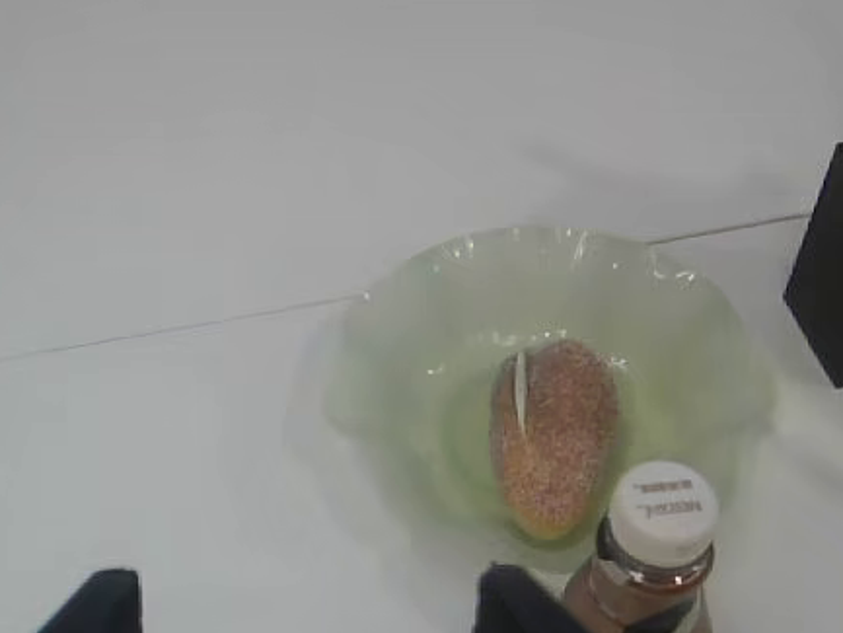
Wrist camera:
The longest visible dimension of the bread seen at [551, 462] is 10.0 centimeters.
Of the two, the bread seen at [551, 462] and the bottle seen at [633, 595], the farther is the bread.
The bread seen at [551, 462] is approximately 5.7 centimeters in width.
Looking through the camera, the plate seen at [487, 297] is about 56.4 centimeters away.
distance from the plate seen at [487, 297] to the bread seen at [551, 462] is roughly 14.1 centimeters
